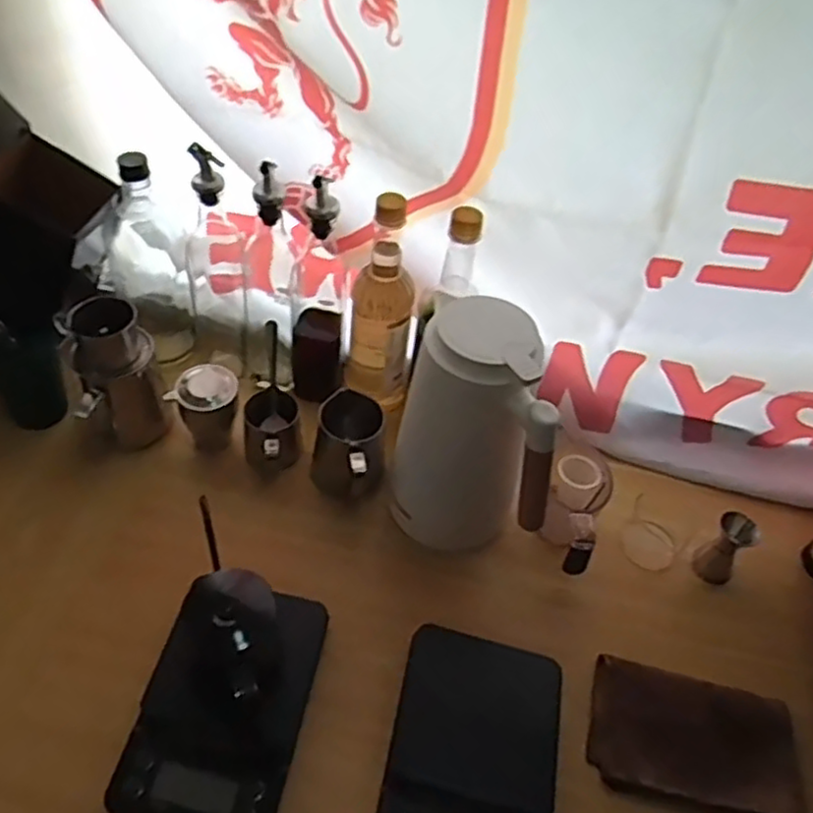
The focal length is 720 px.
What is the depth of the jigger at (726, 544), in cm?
70.1
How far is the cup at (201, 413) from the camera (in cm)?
78.3
